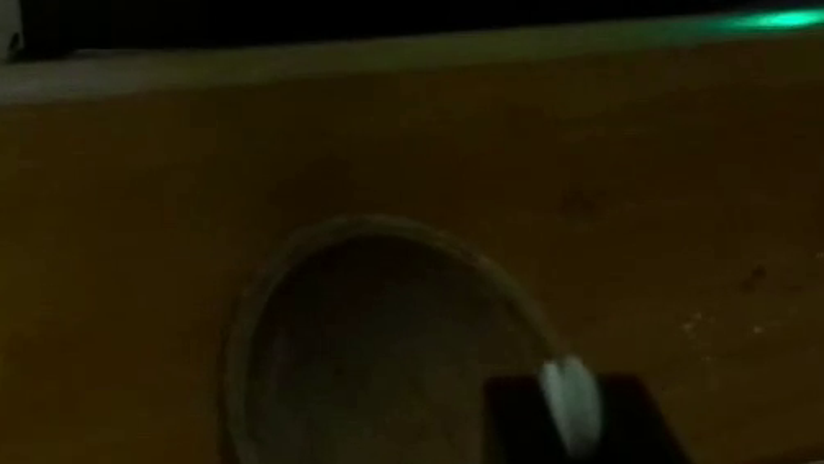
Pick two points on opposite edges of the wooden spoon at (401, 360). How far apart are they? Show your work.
Physical size ≈ 5.3 cm
Endpoints: (220, 397), (550, 331)
Apparent size = √((550 − 220)² + (397 − 331)²) = 337 px
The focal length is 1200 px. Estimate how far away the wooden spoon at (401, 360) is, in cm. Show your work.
Depth = focal length × physical size ÷ apparent size = 1200 × 5.3 ÷ 337 = 18.9 cm
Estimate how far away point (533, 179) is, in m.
0.206
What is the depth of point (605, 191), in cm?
21.1
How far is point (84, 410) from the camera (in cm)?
17.8
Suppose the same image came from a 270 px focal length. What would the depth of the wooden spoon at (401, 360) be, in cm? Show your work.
Depth = focal length × physical size ÷ apparent size = 270 × 5.3 ÷ 337 = 4.2 cm
